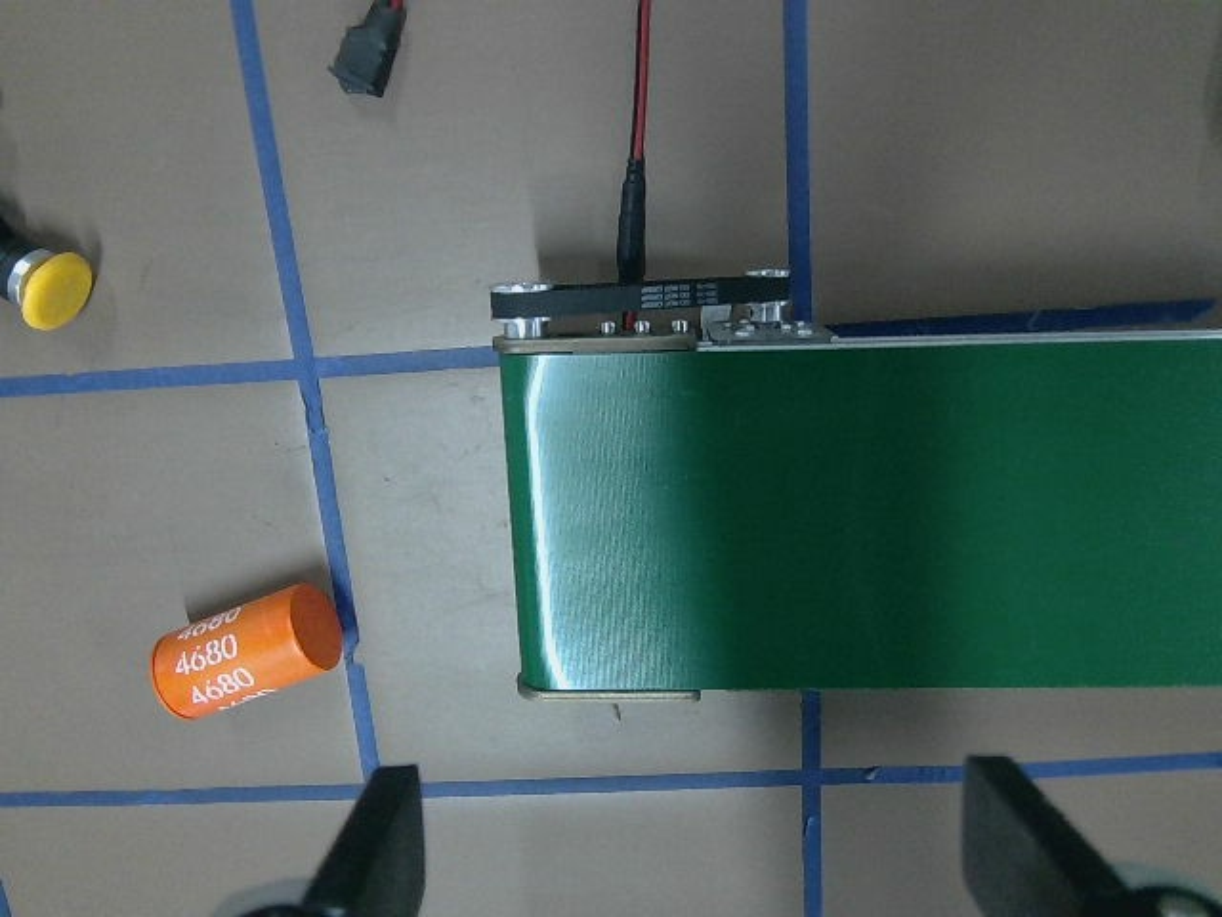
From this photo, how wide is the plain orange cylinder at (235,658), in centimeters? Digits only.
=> 4.4
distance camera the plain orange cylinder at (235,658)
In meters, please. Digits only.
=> 0.426
